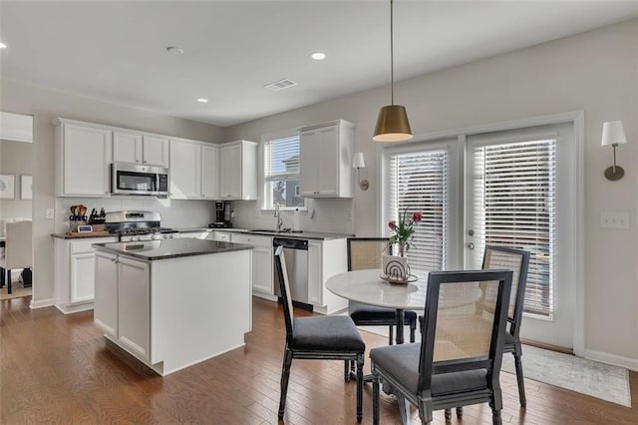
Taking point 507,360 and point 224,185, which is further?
point 224,185

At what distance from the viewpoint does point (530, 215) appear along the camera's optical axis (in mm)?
3160

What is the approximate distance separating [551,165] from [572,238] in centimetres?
67

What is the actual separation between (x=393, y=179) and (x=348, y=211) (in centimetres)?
75

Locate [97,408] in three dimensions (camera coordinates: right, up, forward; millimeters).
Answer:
(-1385, -1223, 2139)

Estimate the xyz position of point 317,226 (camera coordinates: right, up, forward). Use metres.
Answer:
(-0.02, -0.21, 4.90)

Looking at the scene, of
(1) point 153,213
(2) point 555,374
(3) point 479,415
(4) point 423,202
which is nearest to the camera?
(3) point 479,415

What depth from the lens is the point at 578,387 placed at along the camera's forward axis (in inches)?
94.0

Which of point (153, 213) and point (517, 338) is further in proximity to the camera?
point (153, 213)

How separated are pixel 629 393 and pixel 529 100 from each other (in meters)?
2.40

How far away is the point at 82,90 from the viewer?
14.4 feet

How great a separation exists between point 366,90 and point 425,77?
0.77 metres

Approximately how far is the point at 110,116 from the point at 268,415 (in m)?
4.67

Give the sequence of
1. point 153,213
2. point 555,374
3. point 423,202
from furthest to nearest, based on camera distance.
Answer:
1. point 153,213
2. point 423,202
3. point 555,374

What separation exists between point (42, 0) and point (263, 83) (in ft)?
6.97

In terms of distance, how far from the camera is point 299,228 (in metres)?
5.12

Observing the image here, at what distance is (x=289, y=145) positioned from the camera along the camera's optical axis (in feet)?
17.4

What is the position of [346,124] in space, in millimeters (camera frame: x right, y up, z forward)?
(345, 1111, 4312)

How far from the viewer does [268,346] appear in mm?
3119

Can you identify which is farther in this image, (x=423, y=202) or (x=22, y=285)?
(x=22, y=285)

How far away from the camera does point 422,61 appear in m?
3.47

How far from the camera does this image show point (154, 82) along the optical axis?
4109 millimetres

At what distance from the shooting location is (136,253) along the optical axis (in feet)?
8.53
